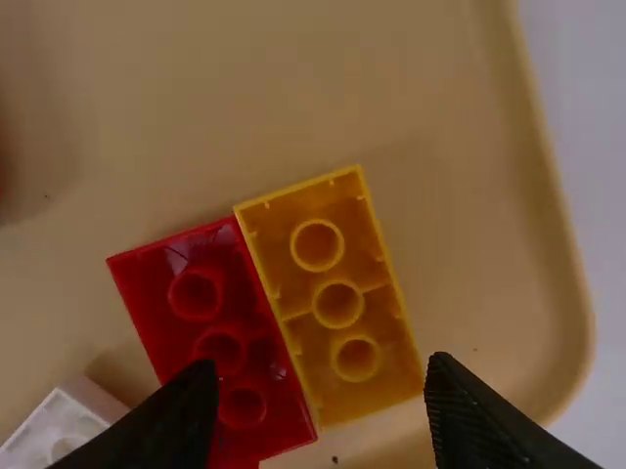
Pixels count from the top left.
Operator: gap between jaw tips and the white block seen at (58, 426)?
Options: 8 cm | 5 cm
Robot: 8 cm
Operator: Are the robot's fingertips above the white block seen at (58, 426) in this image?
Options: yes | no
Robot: yes
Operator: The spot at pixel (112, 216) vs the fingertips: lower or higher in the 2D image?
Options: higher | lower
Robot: higher
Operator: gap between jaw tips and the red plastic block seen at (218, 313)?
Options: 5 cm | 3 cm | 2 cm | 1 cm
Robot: 3 cm
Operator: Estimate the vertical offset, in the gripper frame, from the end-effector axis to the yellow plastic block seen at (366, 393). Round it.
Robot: Down 1 cm.
